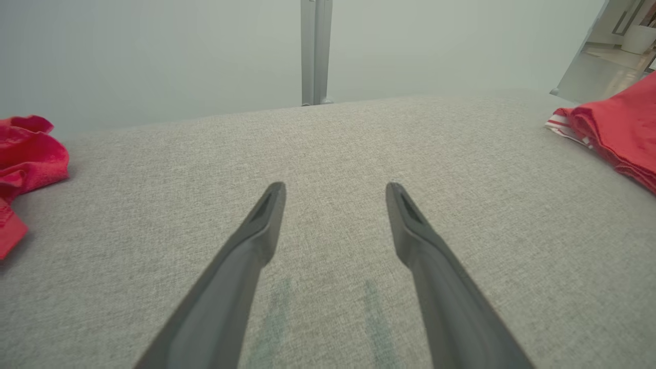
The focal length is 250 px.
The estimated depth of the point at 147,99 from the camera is fifty centimetres.
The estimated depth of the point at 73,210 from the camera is sixteen centimetres.
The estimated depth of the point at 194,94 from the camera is fifty-three centimetres.
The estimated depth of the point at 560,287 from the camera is fifteen centimetres.
